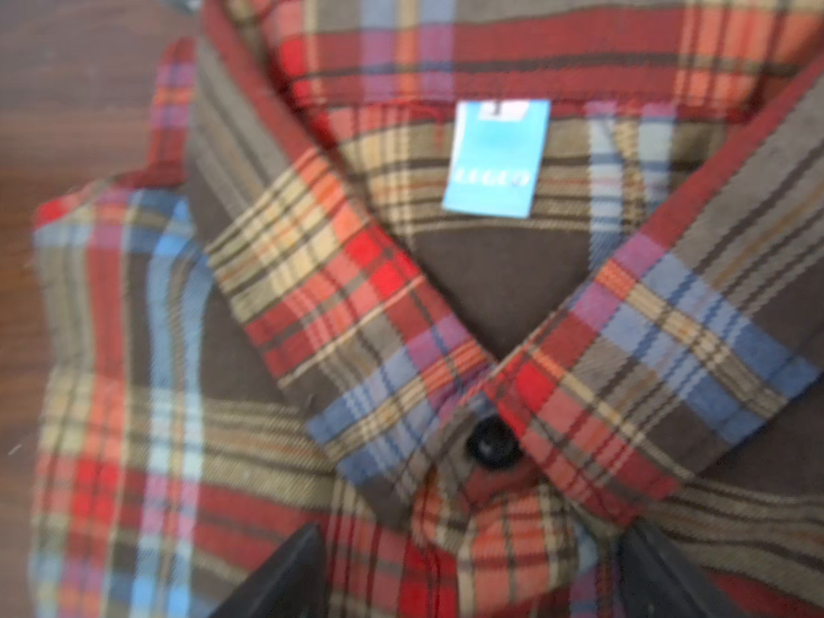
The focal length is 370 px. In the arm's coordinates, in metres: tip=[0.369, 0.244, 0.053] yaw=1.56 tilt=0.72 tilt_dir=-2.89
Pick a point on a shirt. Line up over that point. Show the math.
Shirt: at (486, 321)
Where the gripper would land: (448, 540)
Gap right in the picture ≈ 0.011 m
Gap up in the picture ≈ 0.051 m
Picture right, in the arm's axes = (cos(yaw), sin(yaw)) = (cos(1.56), sin(1.56)) = (0.011, 1.000)
Picture up, in the arm's axes = (-sin(yaw), cos(yaw)) = (-1.000, 0.011)
Move = gap right × picture right + gap up × picture up = 0.011 × (0.011, 1.000) + 0.051 × (-1.000, 0.011) = (-0.051, 0.012) m
Target = tip + move = (0.369, 0.244) + (-0.051, 0.012) = (0.318, 0.256) m
Length of the move = √((-0.051)² + 0.012²) = 0.052 m
Lined up to begin with (within 0.02 m)? 0.052 ≥ 0.02, so no
